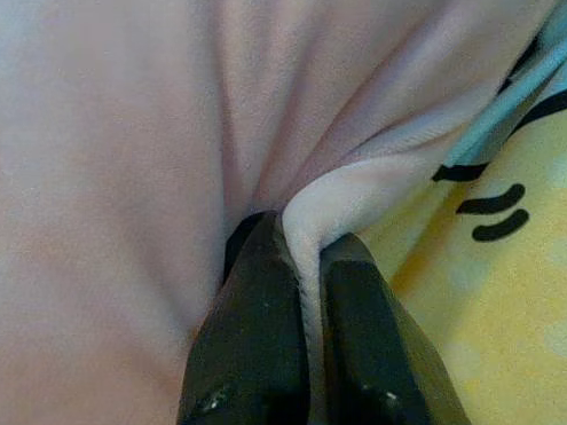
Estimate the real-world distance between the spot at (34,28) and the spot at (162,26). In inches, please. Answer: 1 inch.
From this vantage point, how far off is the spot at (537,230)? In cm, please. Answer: 11 centimetres.
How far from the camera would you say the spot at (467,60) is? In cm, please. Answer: 10 centimetres.
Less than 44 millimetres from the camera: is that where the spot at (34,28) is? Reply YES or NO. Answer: NO.
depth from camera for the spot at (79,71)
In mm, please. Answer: 77 millimetres.
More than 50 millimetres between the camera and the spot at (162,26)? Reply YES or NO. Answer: YES.
